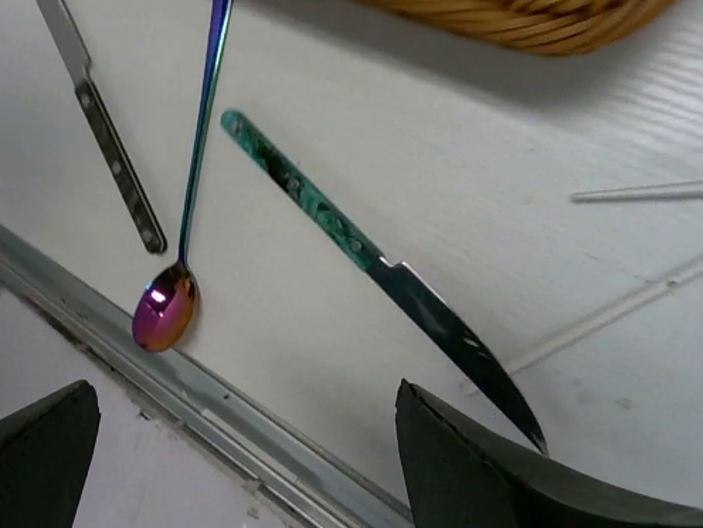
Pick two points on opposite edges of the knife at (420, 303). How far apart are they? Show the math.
Actual span: about 22.0 cm
Endpoints: (229, 109), (538, 423)
Span in pixels = sqrt((538 - 229)^2 + (423 - 109)^2) = 441 px
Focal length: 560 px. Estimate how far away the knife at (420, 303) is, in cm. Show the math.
Distance = focal length * actual span / span in pixels = 560 * 22.0 / 441 = 27.9 cm
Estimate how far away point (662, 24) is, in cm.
20.9
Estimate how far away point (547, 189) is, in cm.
23.8
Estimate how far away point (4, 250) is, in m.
0.414
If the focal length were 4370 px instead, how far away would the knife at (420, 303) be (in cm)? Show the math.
Distance = focal length * actual span / span in pixels = 4370 * 22.0 / 441 = 218.0 cm
